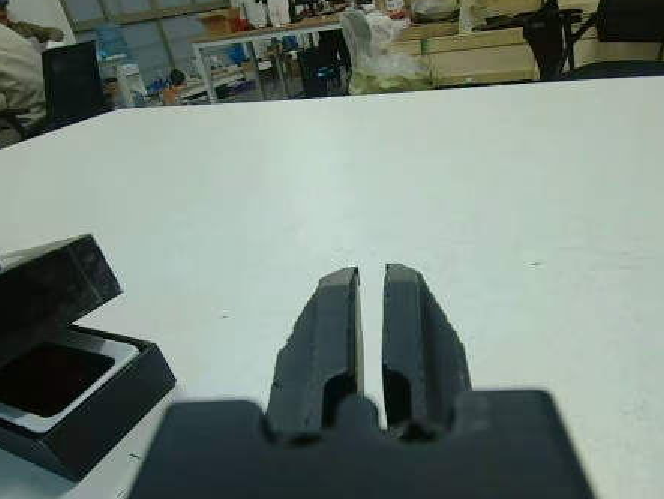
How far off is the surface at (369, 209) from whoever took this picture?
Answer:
30.9 centimeters
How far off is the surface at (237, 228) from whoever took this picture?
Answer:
32.2 centimeters
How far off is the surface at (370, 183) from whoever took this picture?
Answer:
35.2 centimeters
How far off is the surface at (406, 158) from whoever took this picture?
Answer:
39.0 centimeters
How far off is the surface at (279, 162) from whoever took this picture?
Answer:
44.4 centimeters
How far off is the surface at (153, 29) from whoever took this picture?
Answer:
465.7 centimeters
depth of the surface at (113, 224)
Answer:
37.8 centimeters
